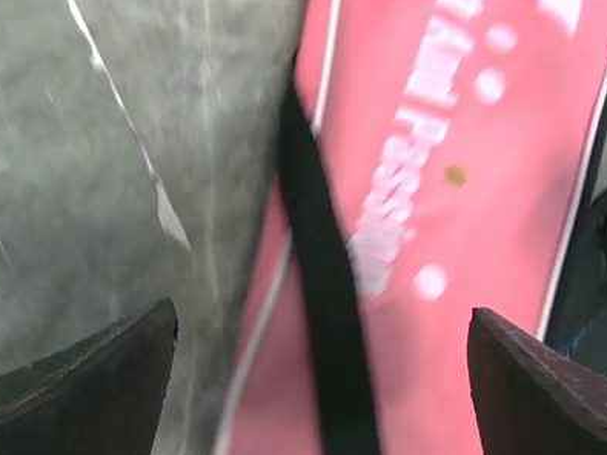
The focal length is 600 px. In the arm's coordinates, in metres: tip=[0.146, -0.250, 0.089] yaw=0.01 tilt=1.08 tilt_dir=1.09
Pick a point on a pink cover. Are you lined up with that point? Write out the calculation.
Pink cover: at (466, 19)
Going straight down, the gripper lands at: (179, 296)
Offset right in the image ≈ 0.092 m
Offset up in the image ≈ 0.106 m
Image right, in the arm's axes = (cos(yaw), sin(yaw)) = (cos(0.01), sin(0.01)) = (1.000, 0.010)
Image up, in the arm's axes = (-sin(yaw), cos(yaw)) = (-0.010, 1.000)
Move = offset right × image right + offset up × image up = 0.092 × (1.000, 0.010) + 0.106 × (-0.010, 1.000) = (0.091, 0.107) m
Goal = tip + move = (0.146, -0.250) + (0.091, 0.107) = (0.237, -0.143) m
Distance to move = √(0.091² + 0.107²) = 0.140 m
Lined up (within 0.02 m)? 0.140 ≥ 0.02, so no
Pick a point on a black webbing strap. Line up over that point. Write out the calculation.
Black webbing strap: at (340, 365)
Going straight down, the gripper lands at: (179, 296)
Offset right in the image ≈ 0.026 m
Offset up in the image ≈ -0.018 m
Image right, in the arm's axes = (cos(yaw), sin(yaw)) = (cos(0.01), sin(0.01)) = (1.000, 0.010)
Image up, in the arm's axes = (-sin(yaw), cos(yaw)) = (-0.010, 1.000)
Move = offset right × image right + offset up × image up = 0.026 × (1.000, 0.010) + (-0.018) × (-0.010, 1.000) = (0.026, -0.018) m
Goal = tip + move = (0.146, -0.250) + (0.026, -0.018) = (0.172, -0.268) m
Distance to move = √(0.026² + (-0.018)²) = 0.032 m
Lined up already (within 0.02 m)? 0.032 ≥ 0.02, so no
